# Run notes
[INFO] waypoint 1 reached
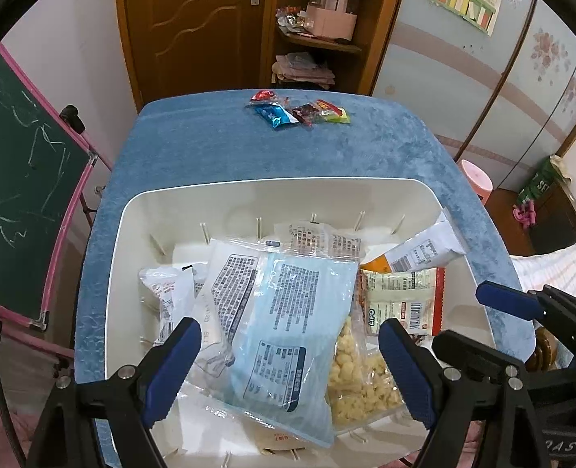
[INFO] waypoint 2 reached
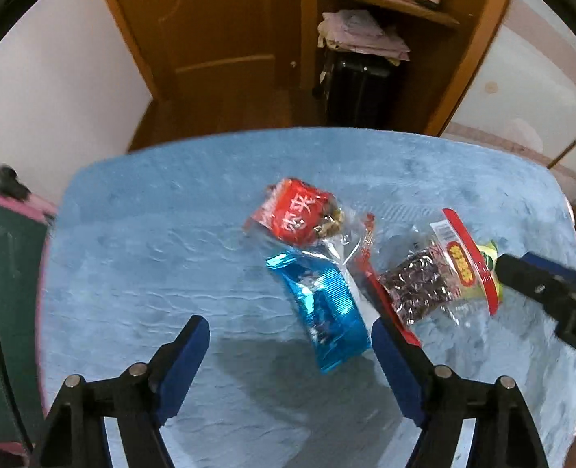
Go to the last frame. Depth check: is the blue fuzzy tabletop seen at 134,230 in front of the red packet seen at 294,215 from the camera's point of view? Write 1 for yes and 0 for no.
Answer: 0
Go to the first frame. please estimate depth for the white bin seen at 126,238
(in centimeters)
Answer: About 18.5 centimetres.
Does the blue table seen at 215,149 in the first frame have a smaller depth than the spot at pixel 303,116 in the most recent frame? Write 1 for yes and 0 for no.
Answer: 1
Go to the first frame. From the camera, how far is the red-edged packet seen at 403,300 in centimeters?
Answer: About 21.5 centimetres.
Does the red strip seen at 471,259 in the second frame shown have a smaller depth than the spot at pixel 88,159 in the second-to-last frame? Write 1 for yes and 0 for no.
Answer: 1
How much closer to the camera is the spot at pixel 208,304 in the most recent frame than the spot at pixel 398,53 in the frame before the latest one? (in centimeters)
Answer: 59.9 centimetres.
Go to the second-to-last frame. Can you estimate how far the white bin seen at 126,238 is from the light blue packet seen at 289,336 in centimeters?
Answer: About 15.8 centimetres.
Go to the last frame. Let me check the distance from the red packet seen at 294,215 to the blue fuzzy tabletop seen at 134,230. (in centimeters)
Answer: About 13.1 centimetres.
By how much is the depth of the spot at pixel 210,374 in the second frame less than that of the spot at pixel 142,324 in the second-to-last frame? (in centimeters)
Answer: 5.3 centimetres.
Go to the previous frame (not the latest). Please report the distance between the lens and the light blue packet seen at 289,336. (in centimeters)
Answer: About 14.9 centimetres.
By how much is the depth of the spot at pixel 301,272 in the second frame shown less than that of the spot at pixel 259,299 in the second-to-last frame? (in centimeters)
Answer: 3.2 centimetres.
